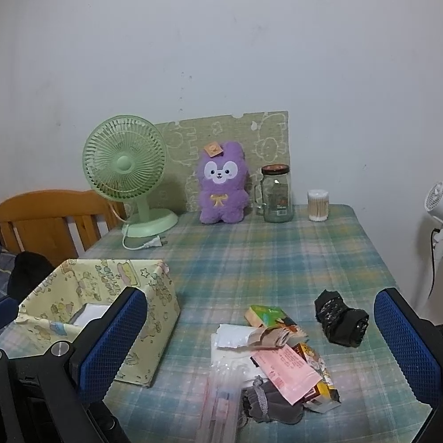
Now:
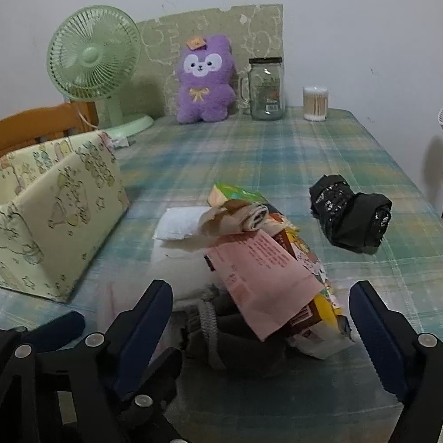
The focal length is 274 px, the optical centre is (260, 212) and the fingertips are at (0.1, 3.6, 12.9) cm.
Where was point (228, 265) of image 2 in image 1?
[268, 366]
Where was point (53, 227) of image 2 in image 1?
[143, 340]
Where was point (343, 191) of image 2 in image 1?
[338, 305]
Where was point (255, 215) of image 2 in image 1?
[283, 337]
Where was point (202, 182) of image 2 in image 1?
[233, 291]
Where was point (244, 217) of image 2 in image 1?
[276, 338]
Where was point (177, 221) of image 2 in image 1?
[231, 336]
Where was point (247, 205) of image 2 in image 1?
[277, 328]
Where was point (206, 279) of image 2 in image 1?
[254, 372]
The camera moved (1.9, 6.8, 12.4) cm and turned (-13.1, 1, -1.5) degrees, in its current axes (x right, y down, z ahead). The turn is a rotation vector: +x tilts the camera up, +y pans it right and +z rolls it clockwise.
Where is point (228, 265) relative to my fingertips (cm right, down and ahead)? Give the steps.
Match in image 1: (268, 366)
Lens distortion: significant, but it mostly cancels in the depth
With the camera's turn undone = (268, 366) rotated by (13.1, -1, 1.5) degrees = (260, 292)
Disparity in x = 260 - 228 = 32 px
Pixels from centre = 260 - 260 = 0 px
Depth = (focal length * move right - pixels from centre * move ahead) / disparity = (274 * 1.9 - 0 * 12.4) / 32 = (520.6 - 0) / 32 = 520.6 / 32 = 16.3 cm
Right of the camera = (x - centre x) * depth / focal length = (228 - 260) * 16.3 / 274 = -1.9 cm
Down from the camera = (y - centre y) * depth / focal length = (265 - 212) * 16.3 / 274 = 3.2 cm
Offset = (right, down, depth) - fingertips = (-1.9, 3.2, 16.3) - (0.1, 3.6, 12.9) = (-2.0, -0.4, 3.4) cm
Would closing now pinch that exact spot? no
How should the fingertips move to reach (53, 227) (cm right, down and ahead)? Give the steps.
Match in image 1: (143, 340)
Lens distortion: too large to triangulate
Depth ~ 17.0 cm
Right of the camera ~ -16.3 cm
Down from the camera ~ 1.2 cm
Offset = (right, down, depth) - fingertips = (-16.3, 1.2, 17.0) - (0.1, 3.6, 12.9) = (-16.4, -2.4, 4.1) cm
Would closing now pinch that exact spot? no
